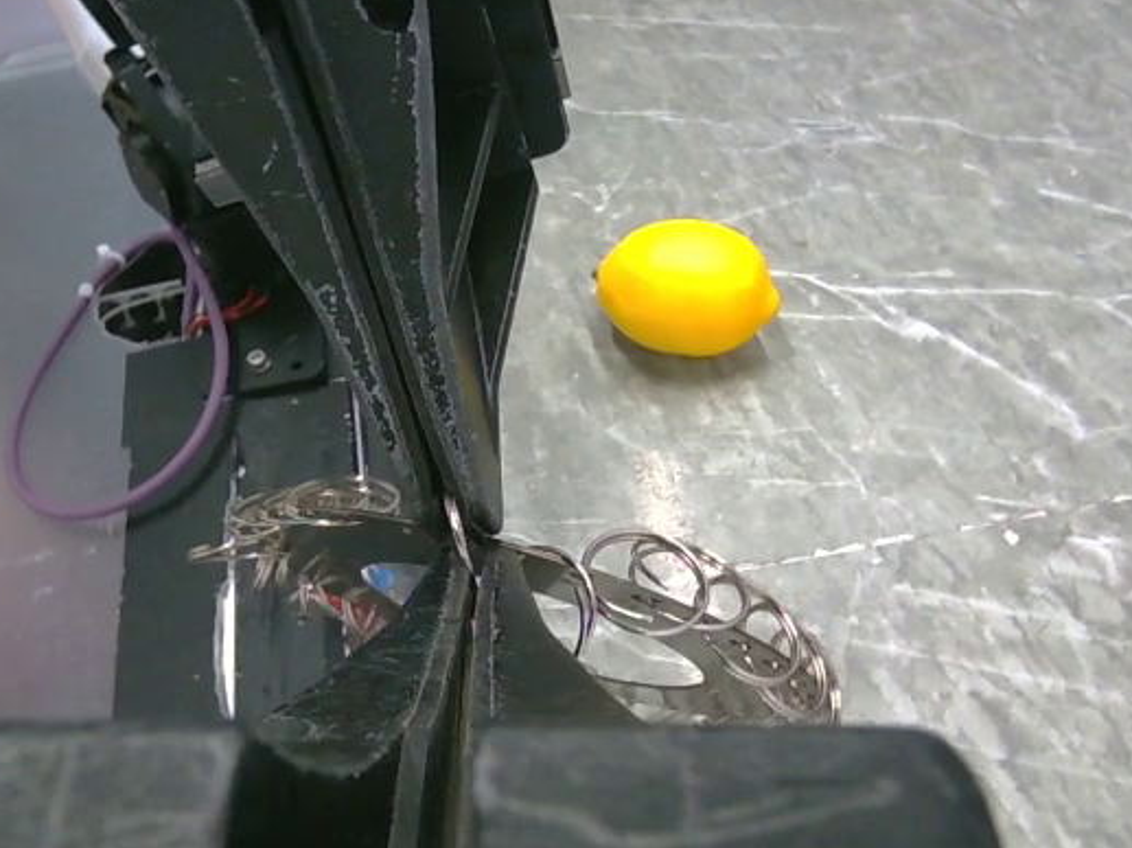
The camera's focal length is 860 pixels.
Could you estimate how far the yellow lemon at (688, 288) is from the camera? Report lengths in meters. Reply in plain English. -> The yellow lemon at (688, 288) has a depth from the camera of 0.412 meters.
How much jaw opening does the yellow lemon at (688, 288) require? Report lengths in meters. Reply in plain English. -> The real-world width of the yellow lemon at (688, 288) is close to 0.080 meters.
